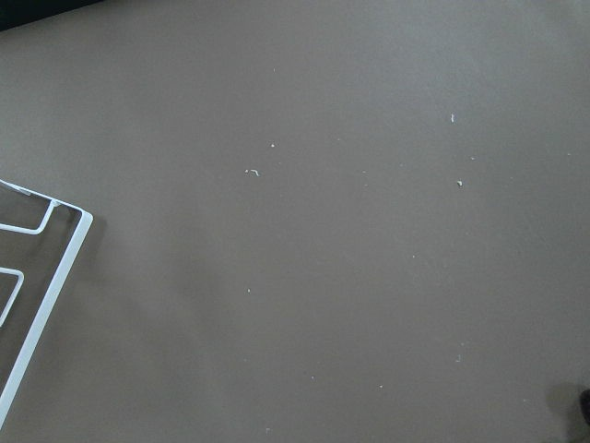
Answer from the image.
Distance of the spot at pixel [363, 339] from the lens? Maybe 308 mm.
How far are the spot at pixel [356, 282] and the spot at pixel [363, 339] from each other? Best guess: 40 mm.
In this picture, how far from the camera is the spot at pixel [342, 136]? It's 344 mm away.
Estimate how far from the lens the spot at pixel [163, 427] is. Around 295 mm.
